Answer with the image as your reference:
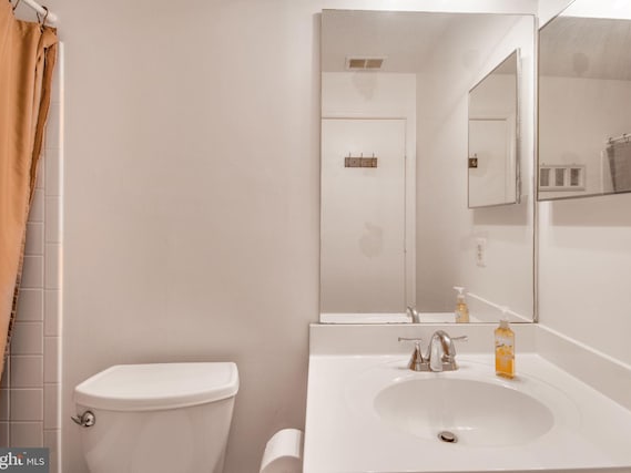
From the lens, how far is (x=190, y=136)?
1.20 m

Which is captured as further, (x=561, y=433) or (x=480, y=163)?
(x=480, y=163)

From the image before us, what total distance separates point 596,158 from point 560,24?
1.26 ft

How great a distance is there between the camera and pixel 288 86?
47.0 inches

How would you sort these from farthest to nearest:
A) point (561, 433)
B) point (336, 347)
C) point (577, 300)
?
1. point (336, 347)
2. point (577, 300)
3. point (561, 433)

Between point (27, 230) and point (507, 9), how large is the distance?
5.38ft

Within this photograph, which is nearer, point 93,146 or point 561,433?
point 561,433

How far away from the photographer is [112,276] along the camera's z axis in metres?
1.21

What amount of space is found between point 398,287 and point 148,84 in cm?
100

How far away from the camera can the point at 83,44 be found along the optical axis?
46.9 inches

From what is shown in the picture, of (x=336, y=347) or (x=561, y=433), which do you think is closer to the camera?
(x=561, y=433)

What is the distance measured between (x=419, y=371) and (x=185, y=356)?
2.33 feet

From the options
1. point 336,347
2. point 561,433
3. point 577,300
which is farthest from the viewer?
point 336,347

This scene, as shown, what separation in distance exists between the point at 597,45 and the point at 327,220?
2.58 ft

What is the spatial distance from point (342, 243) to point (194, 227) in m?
0.46

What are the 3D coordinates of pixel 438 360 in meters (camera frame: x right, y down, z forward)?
(0.32, 0.33, 1.01)

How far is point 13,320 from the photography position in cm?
116

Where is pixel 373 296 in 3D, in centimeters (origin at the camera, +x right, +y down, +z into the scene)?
(18, 19, 120)

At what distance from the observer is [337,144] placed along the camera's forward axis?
3.90 feet

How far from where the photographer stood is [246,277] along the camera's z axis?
47.8 inches

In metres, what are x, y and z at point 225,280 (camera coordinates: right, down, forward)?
(-0.28, 0.14, 1.21)

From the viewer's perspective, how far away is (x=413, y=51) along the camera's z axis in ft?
3.88

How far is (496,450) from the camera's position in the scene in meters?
0.66
